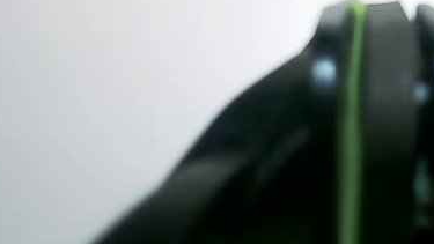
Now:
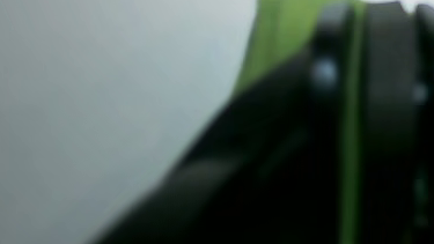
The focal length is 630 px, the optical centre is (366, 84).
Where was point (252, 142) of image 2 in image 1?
on the gripper
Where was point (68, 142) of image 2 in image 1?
out of view
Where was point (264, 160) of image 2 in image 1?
on the gripper
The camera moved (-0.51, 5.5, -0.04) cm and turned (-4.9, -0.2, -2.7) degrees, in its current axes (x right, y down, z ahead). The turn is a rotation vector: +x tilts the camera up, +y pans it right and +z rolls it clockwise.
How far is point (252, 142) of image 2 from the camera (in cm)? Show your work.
In image 1: it moves with the camera, so can't triangulate
Depth by eye ≈ 8.5 cm
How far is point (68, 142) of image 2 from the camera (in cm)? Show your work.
In image 1: out of view, so can't triangulate
Depth by eye ≈ 16.1 cm
